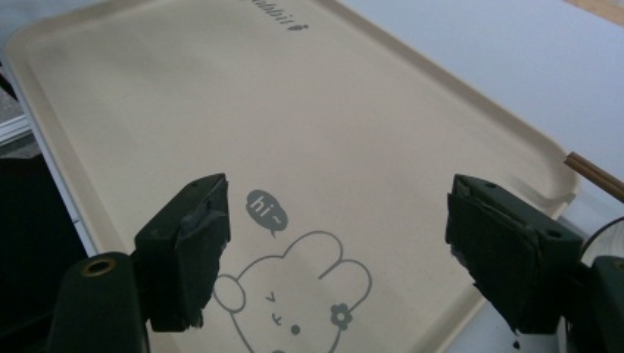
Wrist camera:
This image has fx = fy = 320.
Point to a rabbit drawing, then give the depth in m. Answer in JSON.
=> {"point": [290, 305], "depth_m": 0.17}
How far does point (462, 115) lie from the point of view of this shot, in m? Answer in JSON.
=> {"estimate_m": 0.24}
